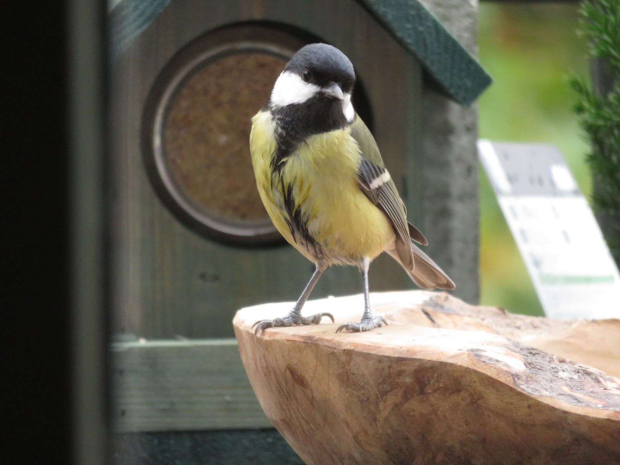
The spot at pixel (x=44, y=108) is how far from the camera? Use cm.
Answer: 18.8
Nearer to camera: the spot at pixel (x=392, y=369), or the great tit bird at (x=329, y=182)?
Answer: spot at pixel (x=392, y=369)
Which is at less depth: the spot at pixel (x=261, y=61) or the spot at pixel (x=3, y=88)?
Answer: spot at pixel (x=3, y=88)
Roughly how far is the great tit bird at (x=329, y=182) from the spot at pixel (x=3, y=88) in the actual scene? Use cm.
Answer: 21.2
